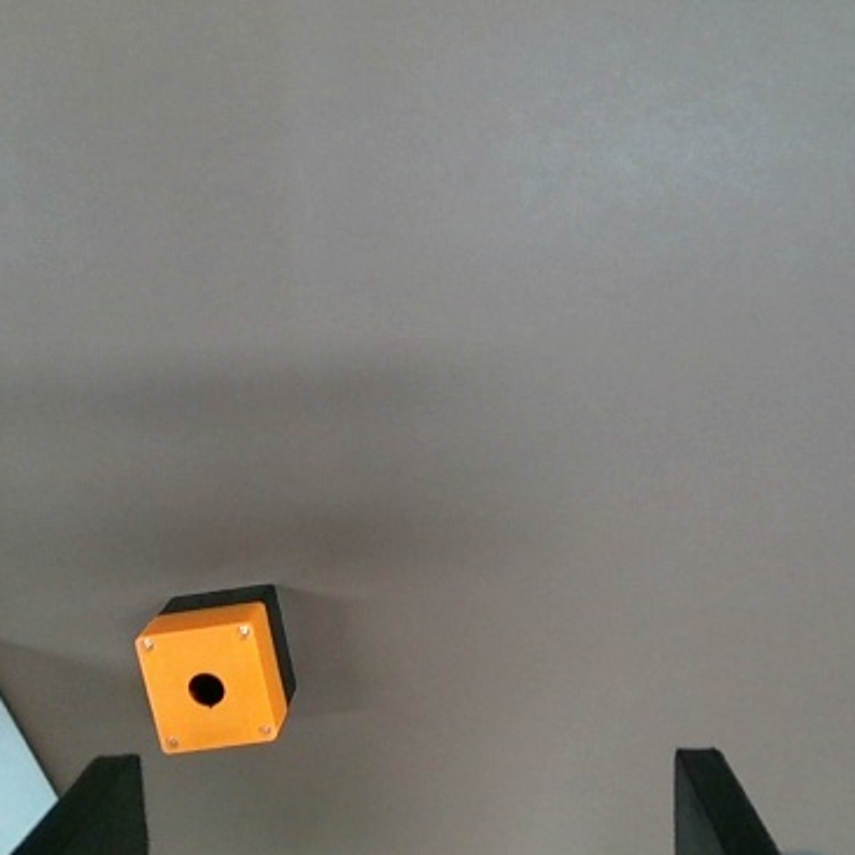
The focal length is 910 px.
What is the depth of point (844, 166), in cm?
52.3
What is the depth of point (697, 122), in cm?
51.9
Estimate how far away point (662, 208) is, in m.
0.530
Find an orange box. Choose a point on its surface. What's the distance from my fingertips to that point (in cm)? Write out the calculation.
Where the fingertips would meet: pixel (409, 767), depth ≈ 16.4 cm
Orange box: pixel (213, 655), depth ≈ 53.1 cm
Ahead = object depth - fingertip depth = 53.1 - 16.4 = 36.7 cm
Right of the fingertips ≈ -14.0 cm
Down from the fingertips ≈ 6.8 cm
Total distance = √(ahead² + right² + down²) = √(36.7² + (-14.0)² + 6.8²) = 39.9 cm
